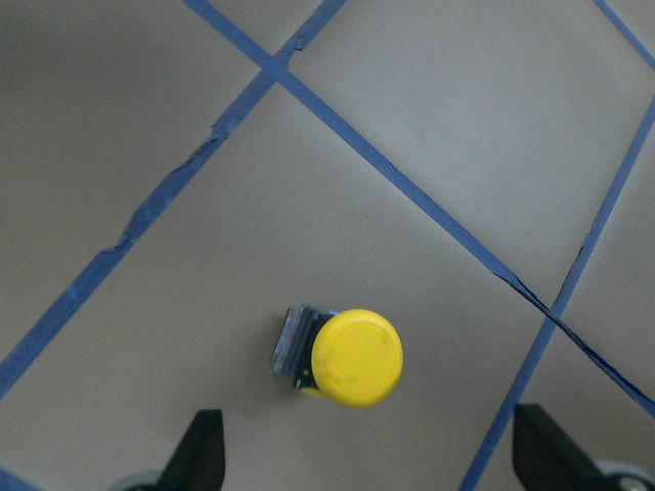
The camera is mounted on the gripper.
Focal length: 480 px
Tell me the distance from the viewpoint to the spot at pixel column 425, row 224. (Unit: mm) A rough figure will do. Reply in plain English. 290 millimeters from the camera.
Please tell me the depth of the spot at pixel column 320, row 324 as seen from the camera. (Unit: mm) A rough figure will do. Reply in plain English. About 213 millimeters from the camera.
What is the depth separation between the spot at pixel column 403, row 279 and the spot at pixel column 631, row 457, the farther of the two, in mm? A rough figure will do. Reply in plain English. About 46 millimeters further away.
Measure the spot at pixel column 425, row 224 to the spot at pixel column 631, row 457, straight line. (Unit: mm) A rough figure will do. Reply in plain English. approx 223 millimeters
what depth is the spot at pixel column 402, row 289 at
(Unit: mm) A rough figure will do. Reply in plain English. Estimated at 280 millimeters.
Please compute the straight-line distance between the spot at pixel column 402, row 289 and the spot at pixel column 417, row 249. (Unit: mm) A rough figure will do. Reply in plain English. Around 27 millimeters, point to point.
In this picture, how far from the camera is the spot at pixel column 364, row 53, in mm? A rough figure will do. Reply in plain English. Approximately 287 millimeters.
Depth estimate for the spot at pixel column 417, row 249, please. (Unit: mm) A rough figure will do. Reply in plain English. I'd say 286 millimeters.
